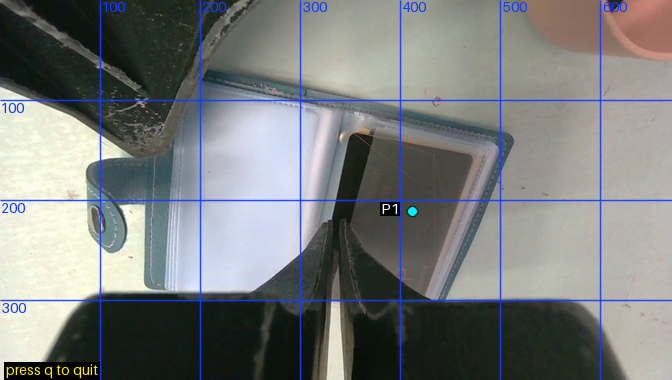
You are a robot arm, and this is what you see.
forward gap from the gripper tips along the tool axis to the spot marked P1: 1.6 centimeters
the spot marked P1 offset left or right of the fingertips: 3.7 centimeters to the right
